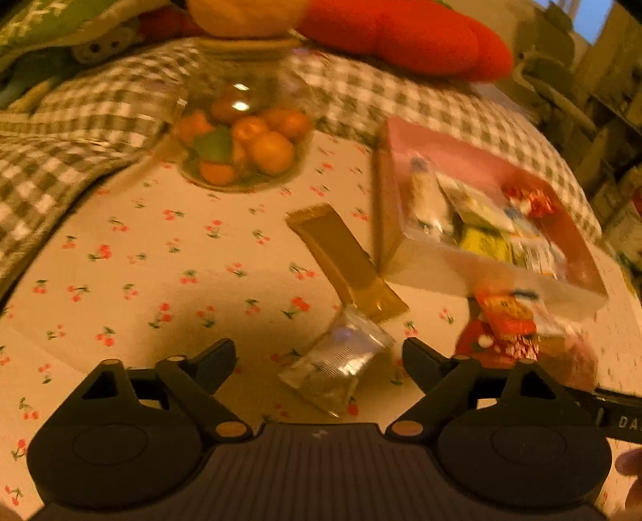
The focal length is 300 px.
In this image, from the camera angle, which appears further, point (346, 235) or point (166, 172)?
point (166, 172)

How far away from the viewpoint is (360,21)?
0.264 m

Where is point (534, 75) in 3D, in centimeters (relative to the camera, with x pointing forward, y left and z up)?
(115.8, -133.2, 121.6)

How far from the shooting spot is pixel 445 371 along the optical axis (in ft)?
0.313

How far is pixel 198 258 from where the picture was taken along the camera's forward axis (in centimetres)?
19.8

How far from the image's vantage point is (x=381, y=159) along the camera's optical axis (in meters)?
0.274

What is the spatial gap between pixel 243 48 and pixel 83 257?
0.191 meters

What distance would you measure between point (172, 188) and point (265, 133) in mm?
95

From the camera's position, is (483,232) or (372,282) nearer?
(372,282)

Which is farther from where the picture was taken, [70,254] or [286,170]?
[286,170]

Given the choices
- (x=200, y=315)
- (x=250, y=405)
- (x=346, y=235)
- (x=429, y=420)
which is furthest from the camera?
(x=346, y=235)

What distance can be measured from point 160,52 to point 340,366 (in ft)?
1.480

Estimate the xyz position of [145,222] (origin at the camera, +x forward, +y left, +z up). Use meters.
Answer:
(0.208, 0.138, 0.040)

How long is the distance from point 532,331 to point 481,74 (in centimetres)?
37.2

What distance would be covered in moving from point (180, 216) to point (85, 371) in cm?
14.0

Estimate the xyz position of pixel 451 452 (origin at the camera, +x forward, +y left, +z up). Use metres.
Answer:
(0.050, -0.028, -0.038)

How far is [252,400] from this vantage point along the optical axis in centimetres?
15.0

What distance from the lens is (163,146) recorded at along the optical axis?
24.7 cm

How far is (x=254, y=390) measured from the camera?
0.154 meters

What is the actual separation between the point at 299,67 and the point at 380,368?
0.335 metres

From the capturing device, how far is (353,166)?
0.968ft

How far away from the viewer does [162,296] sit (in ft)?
0.575

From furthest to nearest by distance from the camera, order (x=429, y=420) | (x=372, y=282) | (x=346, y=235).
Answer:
(x=346, y=235) > (x=372, y=282) > (x=429, y=420)
